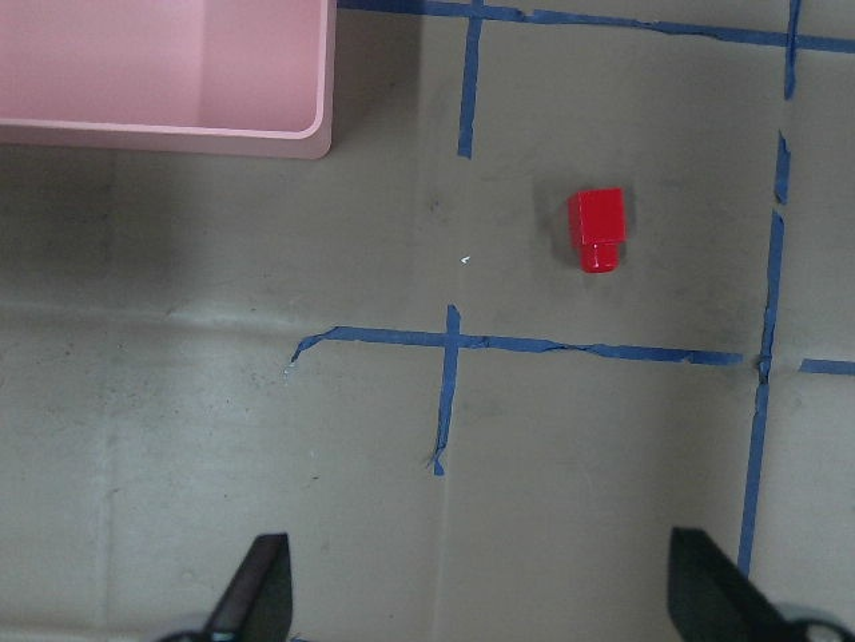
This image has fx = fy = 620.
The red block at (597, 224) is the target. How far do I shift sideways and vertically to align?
10 centimetres to the right, then 9 centimetres up.
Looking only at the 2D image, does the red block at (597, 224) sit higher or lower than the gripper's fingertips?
Higher.
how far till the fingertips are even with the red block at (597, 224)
28 centimetres.
